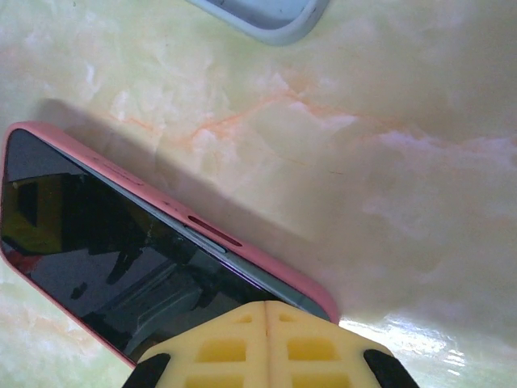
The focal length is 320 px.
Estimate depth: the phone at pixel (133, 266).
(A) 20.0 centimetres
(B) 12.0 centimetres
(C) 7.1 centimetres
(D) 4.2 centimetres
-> B
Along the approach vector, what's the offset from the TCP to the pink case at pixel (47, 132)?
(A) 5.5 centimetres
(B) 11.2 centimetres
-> A
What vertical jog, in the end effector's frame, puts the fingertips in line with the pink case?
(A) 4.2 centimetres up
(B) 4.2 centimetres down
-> A
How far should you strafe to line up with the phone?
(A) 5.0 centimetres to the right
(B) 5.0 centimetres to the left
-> B
